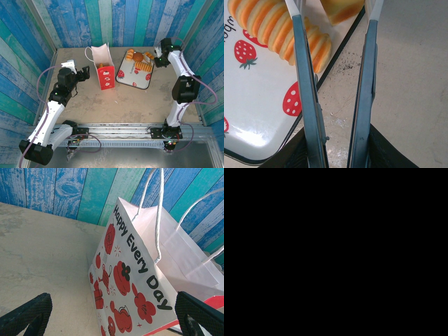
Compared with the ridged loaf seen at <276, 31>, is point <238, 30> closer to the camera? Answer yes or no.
No.
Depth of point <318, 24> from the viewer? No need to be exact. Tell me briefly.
Point <318, 24> is at a depth of 21 cm.
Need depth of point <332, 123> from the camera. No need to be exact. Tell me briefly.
The depth of point <332, 123> is 24 cm.
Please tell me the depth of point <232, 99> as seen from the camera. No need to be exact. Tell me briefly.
The distance from the camera to point <232, 99> is 22 cm.
